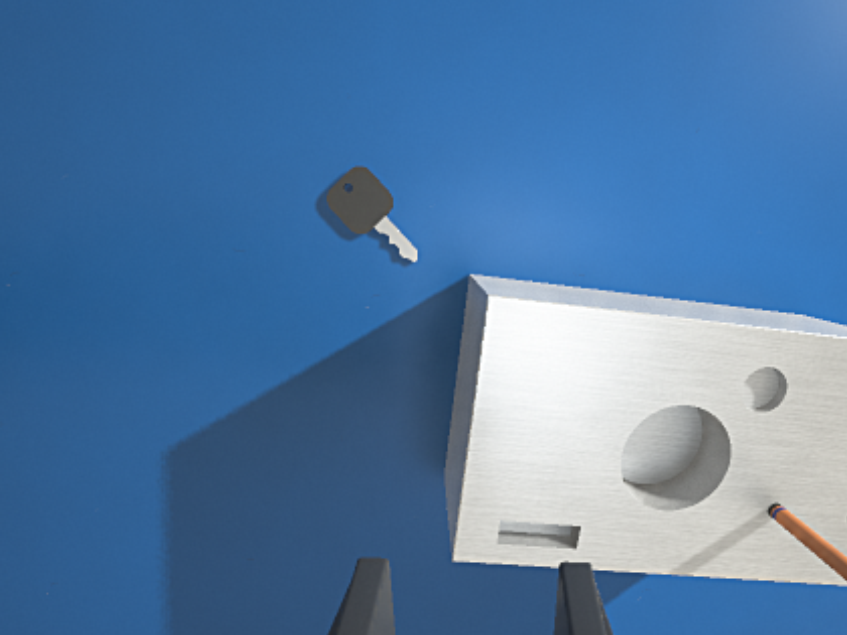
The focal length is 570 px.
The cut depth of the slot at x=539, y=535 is 1.0 cm.
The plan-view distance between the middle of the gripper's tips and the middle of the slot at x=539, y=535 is 4.8 cm.
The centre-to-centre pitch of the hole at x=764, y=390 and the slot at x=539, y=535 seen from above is 9.9 cm.
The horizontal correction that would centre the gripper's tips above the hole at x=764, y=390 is 11.6 cm.
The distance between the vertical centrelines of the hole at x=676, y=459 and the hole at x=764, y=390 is 4.1 cm.
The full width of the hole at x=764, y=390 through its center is 1.7 cm.
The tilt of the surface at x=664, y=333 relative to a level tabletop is 0 degrees.
